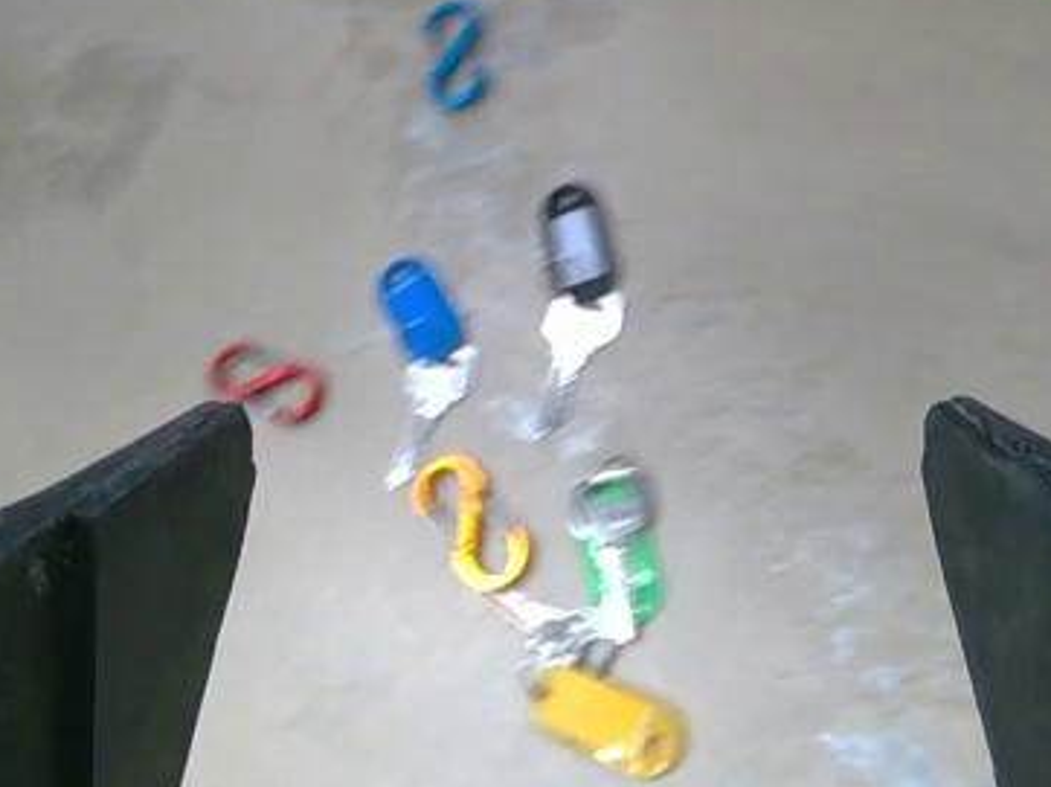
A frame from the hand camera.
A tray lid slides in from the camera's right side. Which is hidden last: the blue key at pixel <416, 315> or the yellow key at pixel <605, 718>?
the blue key
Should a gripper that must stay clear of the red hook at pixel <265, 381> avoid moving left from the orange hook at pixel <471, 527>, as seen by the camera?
yes
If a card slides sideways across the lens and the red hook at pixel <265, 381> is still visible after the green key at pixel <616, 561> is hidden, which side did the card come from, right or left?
right
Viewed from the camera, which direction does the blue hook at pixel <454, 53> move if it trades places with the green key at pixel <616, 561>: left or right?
right
